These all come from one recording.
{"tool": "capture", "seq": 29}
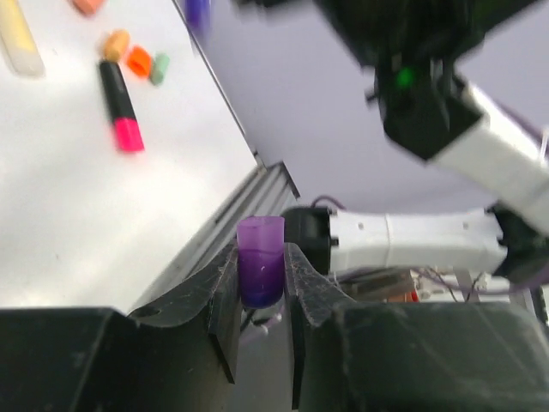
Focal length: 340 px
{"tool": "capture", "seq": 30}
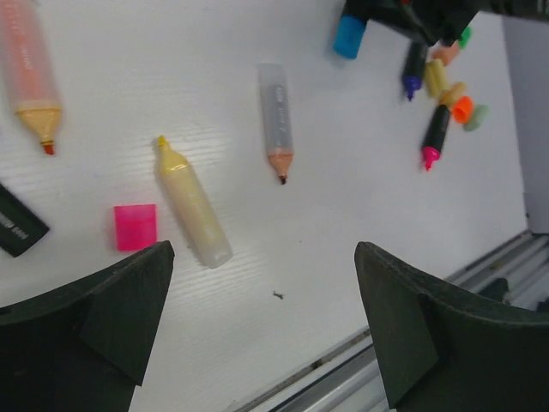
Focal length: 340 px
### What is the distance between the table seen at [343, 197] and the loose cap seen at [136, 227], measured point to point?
~20.0 centimeters

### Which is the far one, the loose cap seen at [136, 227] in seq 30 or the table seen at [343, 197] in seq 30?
The table is the farther one.

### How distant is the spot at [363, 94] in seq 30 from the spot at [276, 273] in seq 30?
Best guess: 21.2 centimeters.

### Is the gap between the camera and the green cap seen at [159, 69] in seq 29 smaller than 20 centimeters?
no

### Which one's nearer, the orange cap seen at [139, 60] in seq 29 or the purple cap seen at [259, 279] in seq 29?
the purple cap

